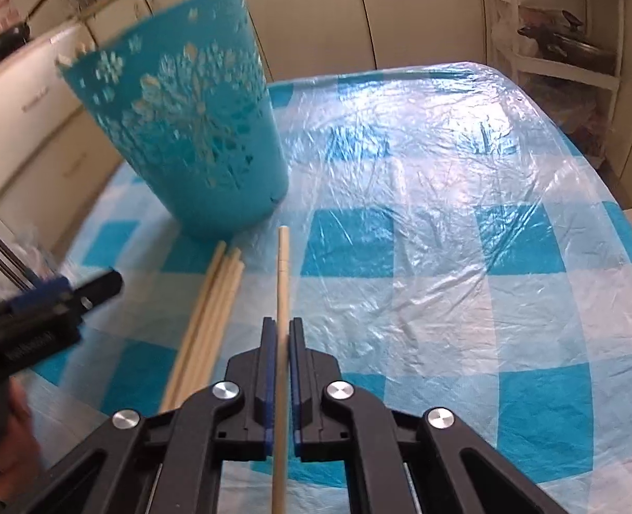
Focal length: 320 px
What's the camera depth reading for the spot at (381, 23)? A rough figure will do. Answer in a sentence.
From where the picture was taken, the spot at (381, 23) is about 0.75 m away.
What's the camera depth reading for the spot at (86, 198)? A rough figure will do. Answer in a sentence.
From where the picture was taken, the spot at (86, 198) is about 1.06 m away.
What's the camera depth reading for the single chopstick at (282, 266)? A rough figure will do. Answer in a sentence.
From where the picture was taken, the single chopstick at (282, 266) is about 0.15 m away.
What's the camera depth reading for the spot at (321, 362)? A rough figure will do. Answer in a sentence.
From where the picture was taken, the spot at (321, 362) is about 0.09 m away.
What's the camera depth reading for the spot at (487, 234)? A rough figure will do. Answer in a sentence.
From where the picture was taken, the spot at (487, 234) is about 0.18 m away.
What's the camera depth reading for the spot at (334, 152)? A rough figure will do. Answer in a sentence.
From where the picture was taken, the spot at (334, 152) is about 0.26 m away.
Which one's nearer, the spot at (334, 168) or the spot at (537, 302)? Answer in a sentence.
Of the spot at (334, 168) and the spot at (537, 302), the one in front from the camera's view is the spot at (537, 302).
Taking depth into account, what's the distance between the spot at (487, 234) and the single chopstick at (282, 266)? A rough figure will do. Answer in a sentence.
The real-world distance between the spot at (487, 234) and the single chopstick at (282, 266) is approximately 0.13 m.
